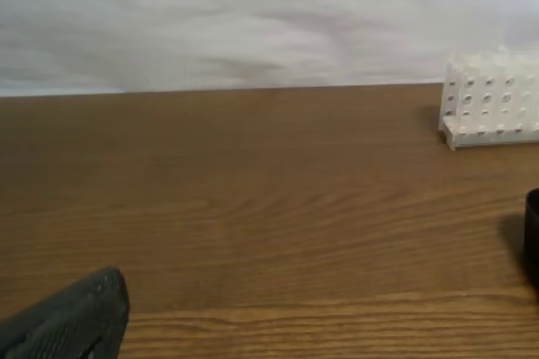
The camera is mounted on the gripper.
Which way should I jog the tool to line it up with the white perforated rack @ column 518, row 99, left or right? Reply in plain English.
Relative to the end effector, the white perforated rack @ column 518, row 99 falls on the right.
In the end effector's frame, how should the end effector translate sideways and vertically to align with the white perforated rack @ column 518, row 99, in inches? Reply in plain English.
The sideways and vertical offset from the gripper's axis to the white perforated rack @ column 518, row 99 is 7.3 inches to the right and 3.8 inches down.
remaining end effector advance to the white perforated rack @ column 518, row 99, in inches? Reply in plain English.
In the gripper's forward direction, the gap from the tips to the white perforated rack @ column 518, row 99 measures 14.5 inches.
